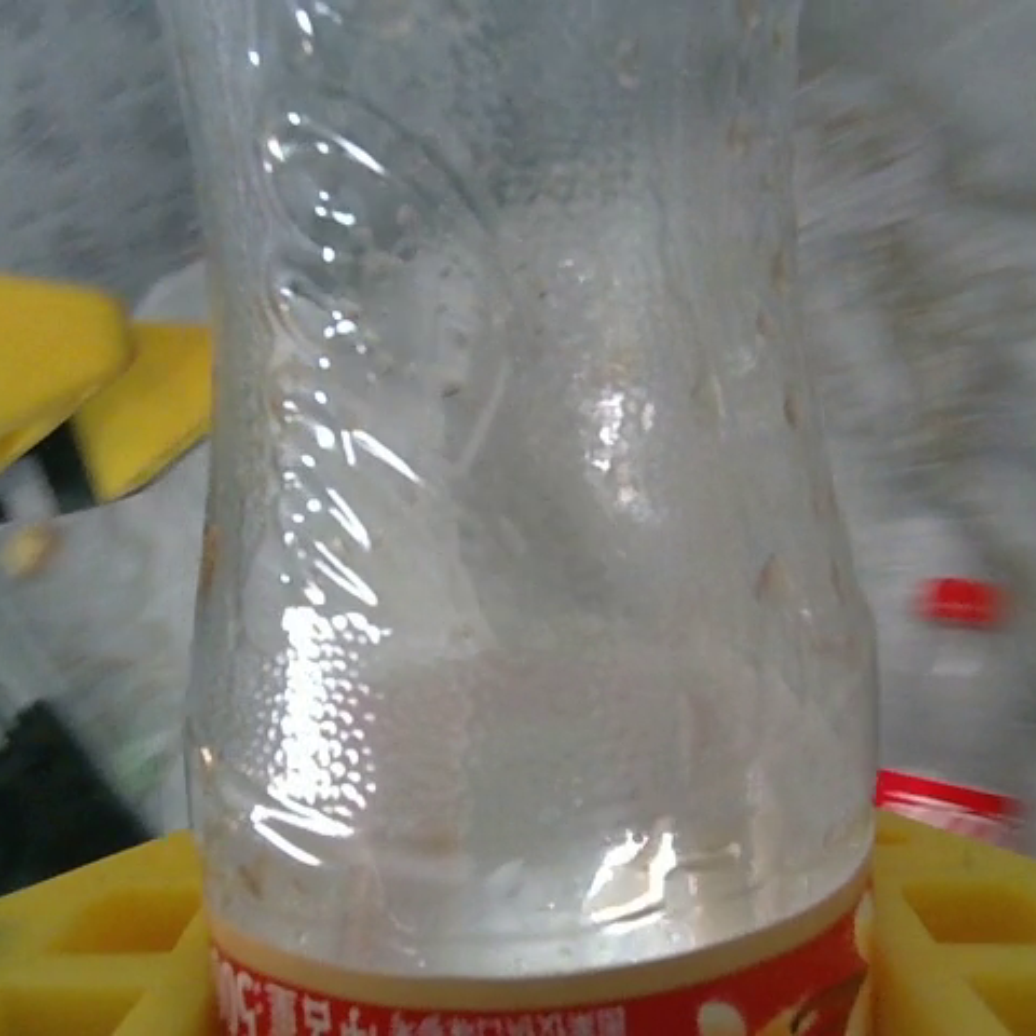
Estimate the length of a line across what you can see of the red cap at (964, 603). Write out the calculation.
Actual size ~ 3.3 cm
Endpoints: (918, 603), (1002, 603)
Size in pixels = 1002 - 918 = 84 px
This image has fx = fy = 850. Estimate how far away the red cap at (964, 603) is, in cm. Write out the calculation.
Distance from the camera = focal length * actual size / size in pixels = 850 * 3.3 / 84 = 33.4 cm
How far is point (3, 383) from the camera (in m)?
0.151
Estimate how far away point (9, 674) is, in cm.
61.7
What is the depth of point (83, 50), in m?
0.589
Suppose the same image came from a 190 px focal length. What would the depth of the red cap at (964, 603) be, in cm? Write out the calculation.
Distance from the camera = focal length * actual size / size in pixels = 190 * 3.3 / 84 = 7.5 cm
